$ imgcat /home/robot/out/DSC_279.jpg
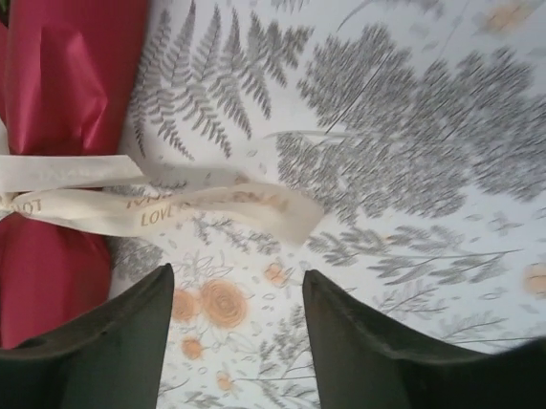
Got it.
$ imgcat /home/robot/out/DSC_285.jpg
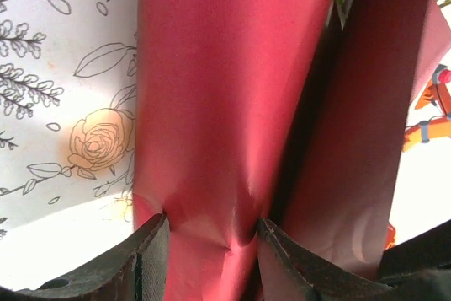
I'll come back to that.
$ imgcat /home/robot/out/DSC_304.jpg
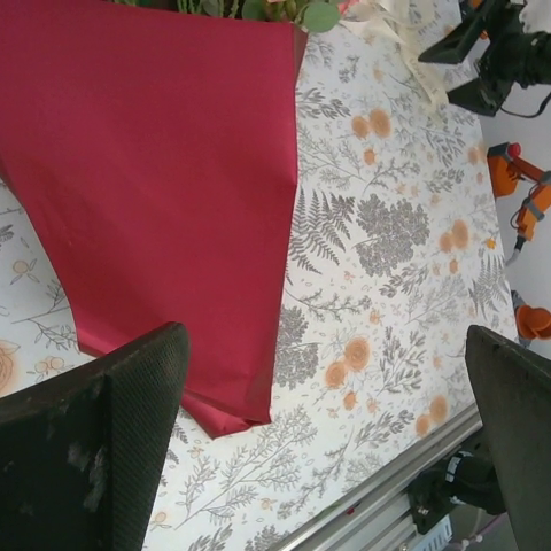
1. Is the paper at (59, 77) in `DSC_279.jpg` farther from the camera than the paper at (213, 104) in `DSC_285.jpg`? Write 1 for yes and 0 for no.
1
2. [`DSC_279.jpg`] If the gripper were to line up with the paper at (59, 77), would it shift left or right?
Left
